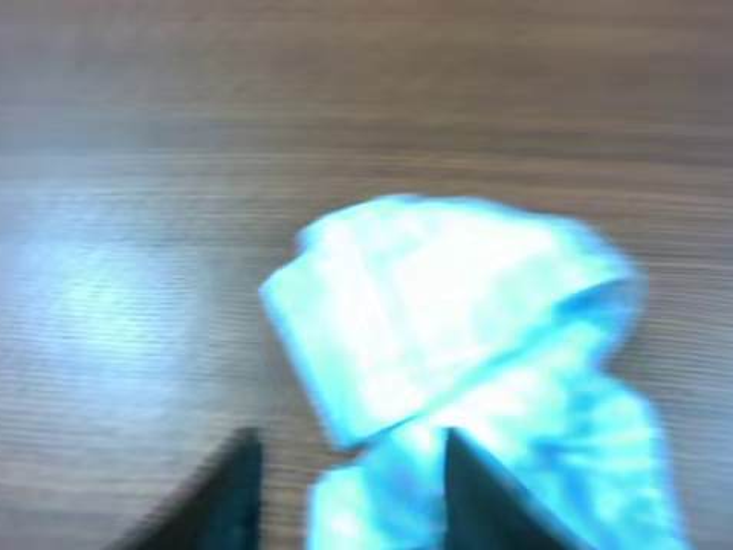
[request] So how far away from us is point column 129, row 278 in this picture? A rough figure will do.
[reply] About 8 inches.
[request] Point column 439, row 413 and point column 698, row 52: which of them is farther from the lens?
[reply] Point column 698, row 52.
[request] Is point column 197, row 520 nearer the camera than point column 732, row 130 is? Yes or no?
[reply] Yes.
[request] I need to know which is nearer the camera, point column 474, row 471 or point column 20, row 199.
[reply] Point column 474, row 471.
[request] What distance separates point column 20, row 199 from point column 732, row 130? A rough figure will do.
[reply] About 12 inches.
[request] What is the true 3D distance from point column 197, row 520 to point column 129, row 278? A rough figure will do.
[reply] About 6 inches.
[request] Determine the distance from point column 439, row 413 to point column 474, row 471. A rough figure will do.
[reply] About 3 inches.
